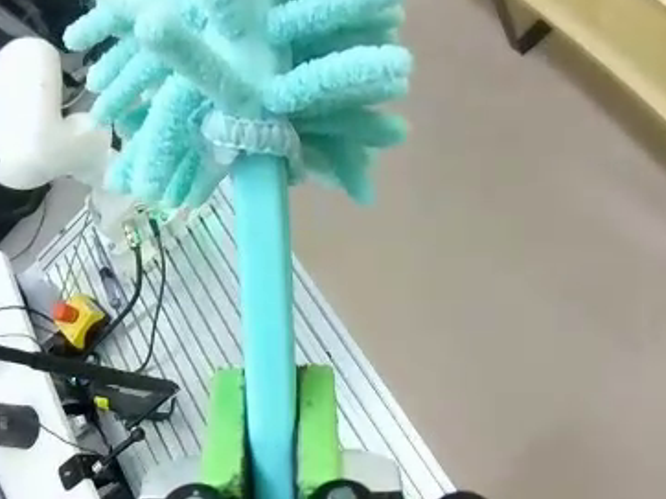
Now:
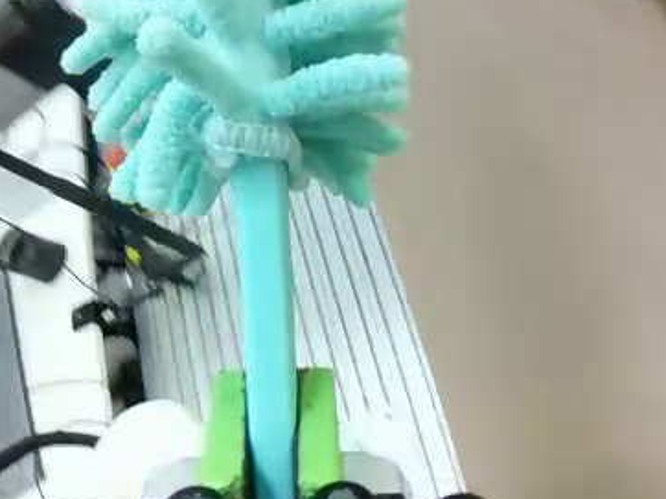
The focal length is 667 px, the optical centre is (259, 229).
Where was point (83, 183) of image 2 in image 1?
[35, 344]
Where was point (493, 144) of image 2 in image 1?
[429, 228]
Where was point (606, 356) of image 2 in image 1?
[579, 389]
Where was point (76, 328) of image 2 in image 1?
[68, 486]
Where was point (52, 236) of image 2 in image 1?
[18, 400]
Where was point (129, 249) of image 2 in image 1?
[98, 398]
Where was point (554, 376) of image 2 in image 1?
[539, 419]
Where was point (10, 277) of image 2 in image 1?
out of view
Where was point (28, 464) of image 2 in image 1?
out of view
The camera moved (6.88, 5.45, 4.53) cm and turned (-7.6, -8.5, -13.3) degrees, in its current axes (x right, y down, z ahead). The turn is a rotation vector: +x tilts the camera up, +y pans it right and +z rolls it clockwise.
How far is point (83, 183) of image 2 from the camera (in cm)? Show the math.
In image 1: (35, 344)
Lens distortion: too large to triangulate
Depth ≈ 118.8 cm
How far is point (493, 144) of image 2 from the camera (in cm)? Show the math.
In image 1: (429, 228)
Lens distortion: too large to triangulate
Depth ≈ 72.8 cm
